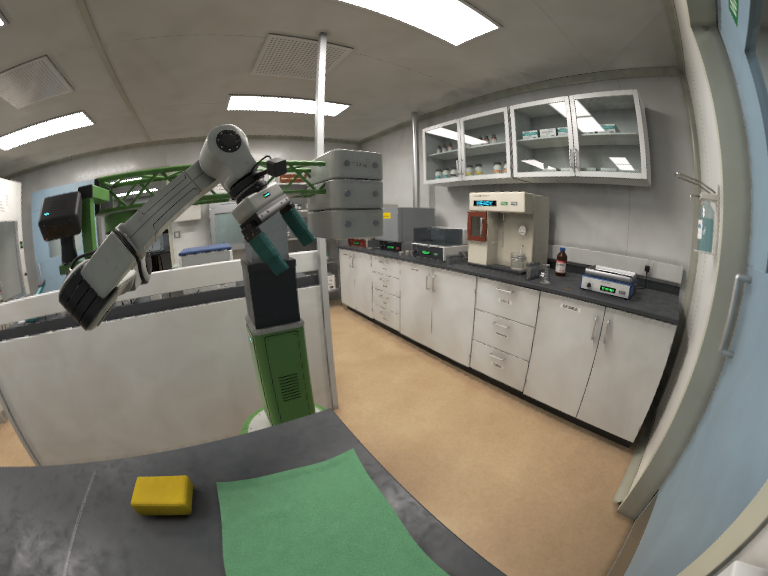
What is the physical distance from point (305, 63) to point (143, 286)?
1782 millimetres

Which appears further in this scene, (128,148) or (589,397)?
(128,148)

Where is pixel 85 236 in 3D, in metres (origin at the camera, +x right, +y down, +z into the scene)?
(-0.636, -0.110, 0.388)

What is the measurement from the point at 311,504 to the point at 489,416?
1.678 meters

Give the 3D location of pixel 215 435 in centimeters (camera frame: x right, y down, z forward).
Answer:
(-101.1, 88.5, 140.9)

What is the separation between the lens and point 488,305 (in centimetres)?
193.7

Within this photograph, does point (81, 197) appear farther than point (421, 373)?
No

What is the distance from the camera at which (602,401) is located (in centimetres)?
126.8

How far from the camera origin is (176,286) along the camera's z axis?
1.207 meters

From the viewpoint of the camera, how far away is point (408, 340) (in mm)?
2918

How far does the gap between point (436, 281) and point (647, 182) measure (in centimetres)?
174.9

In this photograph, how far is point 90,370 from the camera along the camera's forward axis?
3.081ft

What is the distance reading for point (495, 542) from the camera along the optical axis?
2.753 ft

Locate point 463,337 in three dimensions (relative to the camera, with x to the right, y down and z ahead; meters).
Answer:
(0.609, 0.379, 2.174)

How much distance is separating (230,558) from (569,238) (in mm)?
2464

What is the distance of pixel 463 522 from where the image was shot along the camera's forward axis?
0.972m

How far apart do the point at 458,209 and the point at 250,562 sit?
9.854 feet

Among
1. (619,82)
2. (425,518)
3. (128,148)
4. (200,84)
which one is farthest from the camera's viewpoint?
(128,148)

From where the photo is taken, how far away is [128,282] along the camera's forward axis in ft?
1.667

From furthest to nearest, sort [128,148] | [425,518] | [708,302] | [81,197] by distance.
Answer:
[128,148] → [708,302] → [81,197] → [425,518]

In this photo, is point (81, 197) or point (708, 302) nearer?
point (81, 197)

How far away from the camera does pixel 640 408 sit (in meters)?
1.062

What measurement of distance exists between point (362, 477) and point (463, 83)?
2687 millimetres
